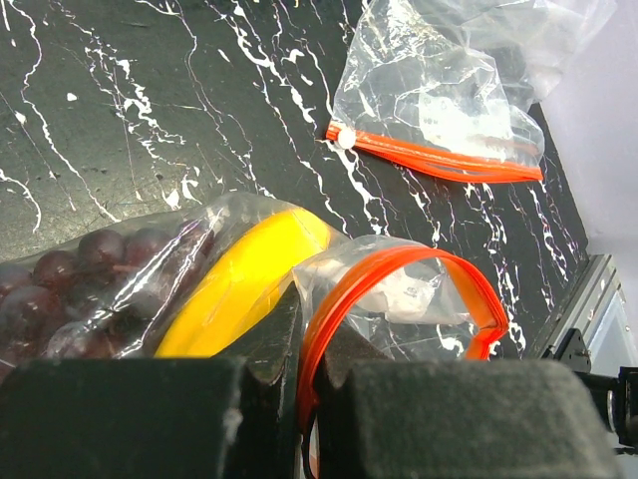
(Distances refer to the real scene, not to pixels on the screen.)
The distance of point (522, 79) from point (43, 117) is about 38.5 cm.
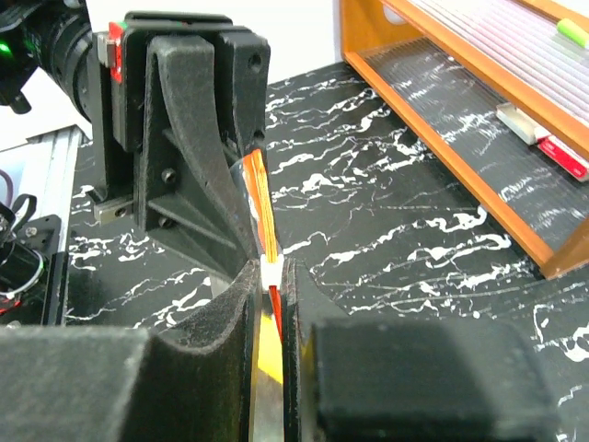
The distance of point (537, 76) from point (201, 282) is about 41.7 cm.
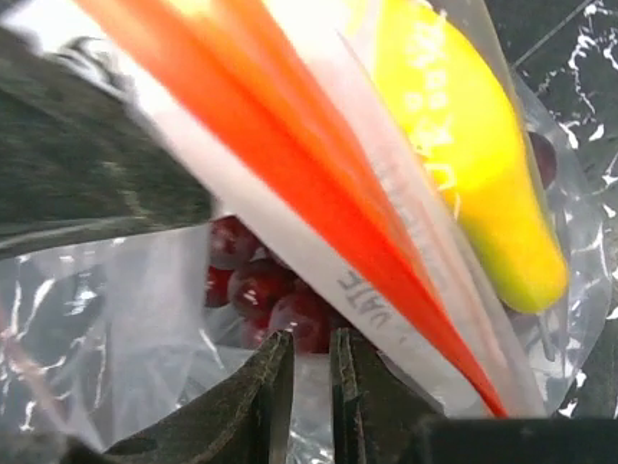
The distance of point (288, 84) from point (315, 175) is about 1.4 cm.
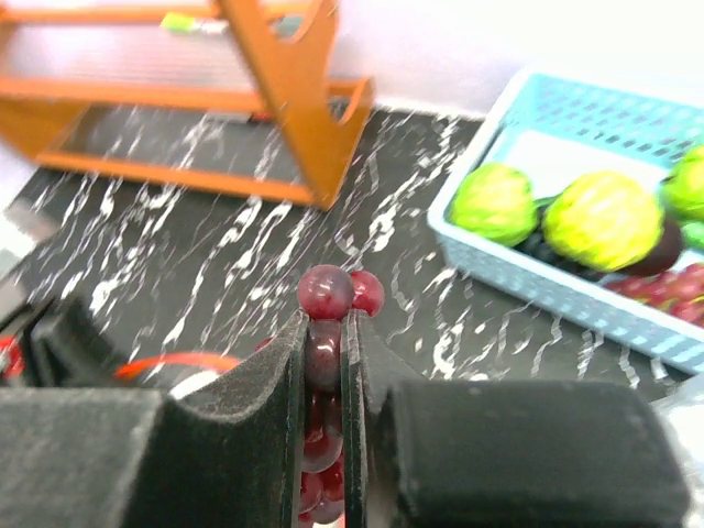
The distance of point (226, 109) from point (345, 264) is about 19.2 cm.
